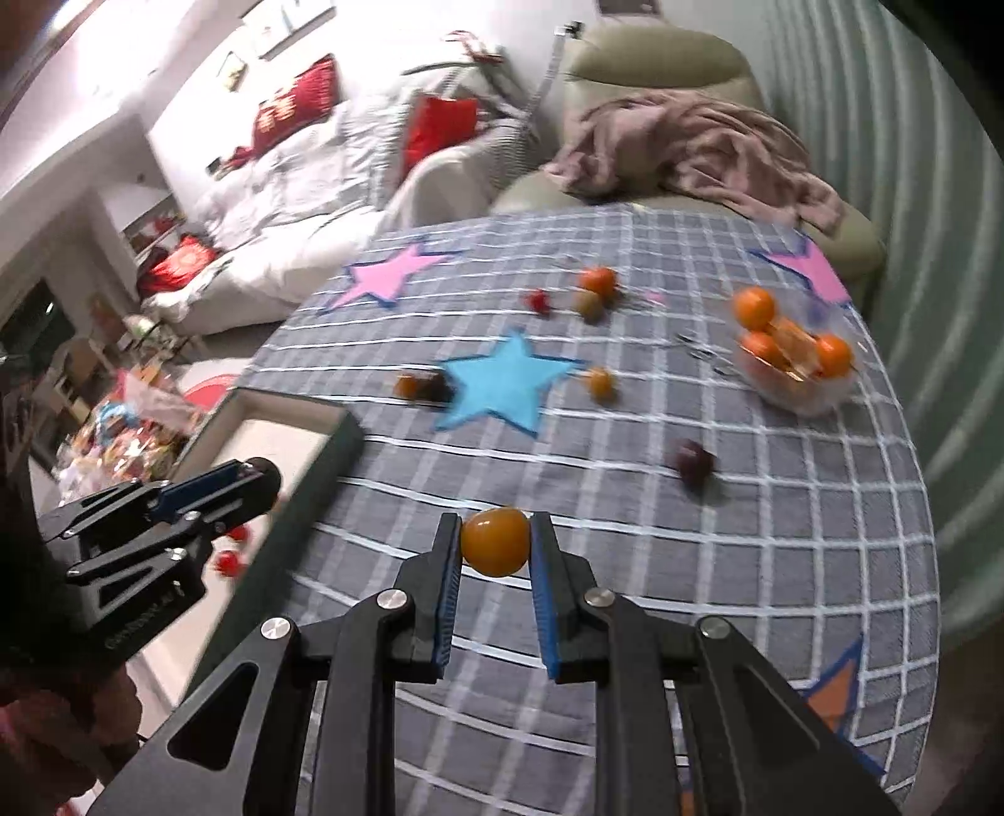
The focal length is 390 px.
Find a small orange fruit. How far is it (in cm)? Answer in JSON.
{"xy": [495, 541], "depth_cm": 11.0}
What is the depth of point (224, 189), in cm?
177.7
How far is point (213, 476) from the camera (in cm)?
15.9
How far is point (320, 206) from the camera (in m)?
1.555
